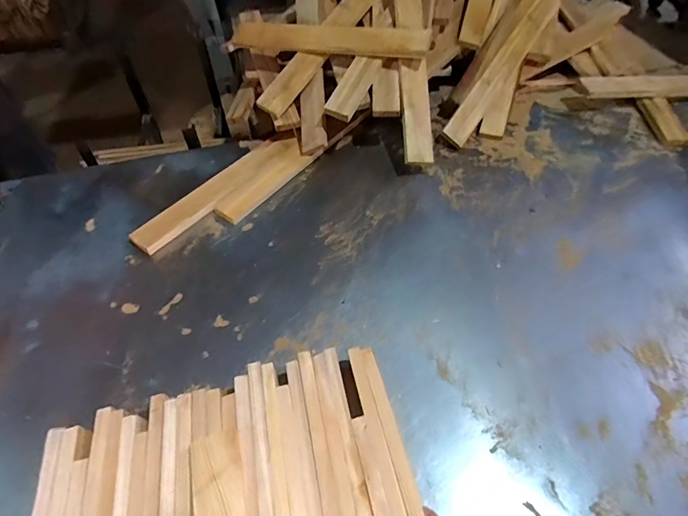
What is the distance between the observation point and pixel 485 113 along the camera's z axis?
3.553 ft

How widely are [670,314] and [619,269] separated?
0.114 m

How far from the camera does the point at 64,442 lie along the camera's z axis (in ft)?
1.833

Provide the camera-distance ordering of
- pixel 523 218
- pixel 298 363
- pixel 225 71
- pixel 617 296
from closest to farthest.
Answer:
pixel 298 363, pixel 617 296, pixel 523 218, pixel 225 71

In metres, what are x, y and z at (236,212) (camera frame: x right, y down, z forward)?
(-0.230, -0.097, 0.880)

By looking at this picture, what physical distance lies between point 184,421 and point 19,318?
42.3 cm

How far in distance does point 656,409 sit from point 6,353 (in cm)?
107.5

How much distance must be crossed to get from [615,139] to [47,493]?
1.390 m

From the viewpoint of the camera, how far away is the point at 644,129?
1.112 meters

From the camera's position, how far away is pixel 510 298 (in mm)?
774

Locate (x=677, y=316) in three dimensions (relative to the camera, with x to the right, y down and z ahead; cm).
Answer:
(60.7, 10.6, 74.9)

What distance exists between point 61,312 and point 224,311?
298 mm

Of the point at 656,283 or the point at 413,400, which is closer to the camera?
the point at 413,400

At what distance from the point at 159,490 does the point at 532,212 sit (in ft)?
2.812

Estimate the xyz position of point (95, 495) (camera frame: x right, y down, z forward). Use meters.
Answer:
(-0.315, 0.300, 0.520)

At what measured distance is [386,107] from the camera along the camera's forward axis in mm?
955

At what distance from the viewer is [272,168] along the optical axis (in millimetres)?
949

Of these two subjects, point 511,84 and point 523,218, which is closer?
point 523,218

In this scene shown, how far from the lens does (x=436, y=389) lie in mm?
655

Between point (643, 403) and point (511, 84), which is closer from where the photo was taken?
point (643, 403)

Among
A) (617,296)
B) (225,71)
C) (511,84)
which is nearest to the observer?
(617,296)

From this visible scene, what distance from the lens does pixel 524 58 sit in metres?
1.121

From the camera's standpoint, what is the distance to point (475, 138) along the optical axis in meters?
1.074
